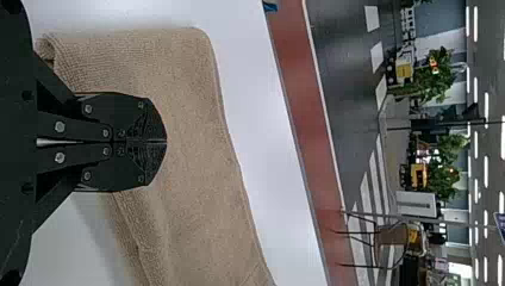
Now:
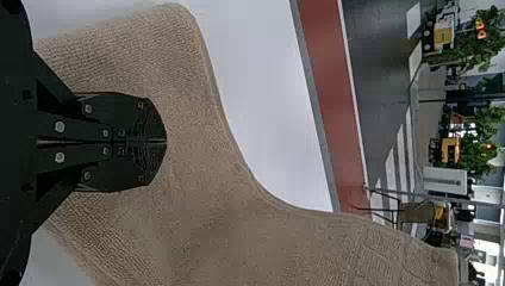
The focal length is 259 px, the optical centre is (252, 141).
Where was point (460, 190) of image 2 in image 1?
[430, 213]
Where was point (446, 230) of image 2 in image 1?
[421, 253]
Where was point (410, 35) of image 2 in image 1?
[375, 69]
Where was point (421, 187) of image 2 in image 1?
[394, 210]
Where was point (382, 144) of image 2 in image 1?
[356, 169]
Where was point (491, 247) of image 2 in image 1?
[464, 269]
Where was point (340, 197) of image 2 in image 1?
[319, 221]
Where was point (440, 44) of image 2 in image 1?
[401, 78]
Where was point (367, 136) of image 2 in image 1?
[341, 161]
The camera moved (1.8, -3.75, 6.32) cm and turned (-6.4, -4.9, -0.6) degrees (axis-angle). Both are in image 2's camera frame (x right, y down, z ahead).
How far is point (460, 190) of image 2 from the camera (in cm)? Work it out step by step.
In image 1: (430, 213)
Lens distortion: small
With the camera's turn undone = (430, 213) rotated by (6.4, 4.9, 0.6) degrees = (459, 188)
Shift in y = 188 - 190 = -2 px, too small to triangulate
Depth by eye ~ 626.5 cm
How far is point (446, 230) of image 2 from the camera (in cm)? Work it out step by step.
In image 1: (421, 253)
Lens distortion: small
With the camera's turn undone = (421, 253) rotated by (6.4, 4.9, 0.6) degrees = (445, 228)
Shift in y = 228 - 230 = -2 px, too small to triangulate
Depth by eye ~ 708.2 cm
